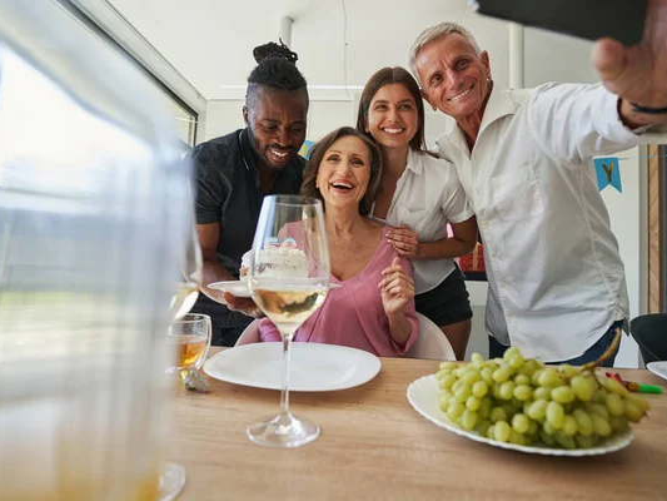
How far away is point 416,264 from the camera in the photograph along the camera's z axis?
155 centimetres

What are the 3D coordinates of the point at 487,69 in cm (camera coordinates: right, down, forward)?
(55, -64, 152)

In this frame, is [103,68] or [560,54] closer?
[103,68]

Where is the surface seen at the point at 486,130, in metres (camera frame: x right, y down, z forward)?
(0.51, -0.40, 1.41)

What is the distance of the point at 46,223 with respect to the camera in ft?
0.71

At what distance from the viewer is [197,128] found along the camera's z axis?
4897 mm

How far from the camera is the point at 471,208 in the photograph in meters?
1.54

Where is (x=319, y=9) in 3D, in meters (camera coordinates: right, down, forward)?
(-0.11, -1.93, 3.47)

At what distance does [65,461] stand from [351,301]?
1.13 metres

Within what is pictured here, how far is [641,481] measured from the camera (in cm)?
40

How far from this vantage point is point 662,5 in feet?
1.40

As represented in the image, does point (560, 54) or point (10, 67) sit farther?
point (560, 54)

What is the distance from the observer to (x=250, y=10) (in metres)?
3.54

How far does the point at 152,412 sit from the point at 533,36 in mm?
4213

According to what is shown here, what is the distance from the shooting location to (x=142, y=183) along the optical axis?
0.24 m

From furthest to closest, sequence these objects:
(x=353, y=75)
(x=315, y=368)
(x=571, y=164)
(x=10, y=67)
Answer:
1. (x=353, y=75)
2. (x=571, y=164)
3. (x=315, y=368)
4. (x=10, y=67)

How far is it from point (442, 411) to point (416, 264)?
1044 mm

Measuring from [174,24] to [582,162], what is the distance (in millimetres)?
3796

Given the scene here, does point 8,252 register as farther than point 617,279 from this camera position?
No

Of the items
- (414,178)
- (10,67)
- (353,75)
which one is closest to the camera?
(10,67)

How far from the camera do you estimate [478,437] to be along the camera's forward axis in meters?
0.45

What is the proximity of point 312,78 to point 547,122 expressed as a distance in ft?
12.6

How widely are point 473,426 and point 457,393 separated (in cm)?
4
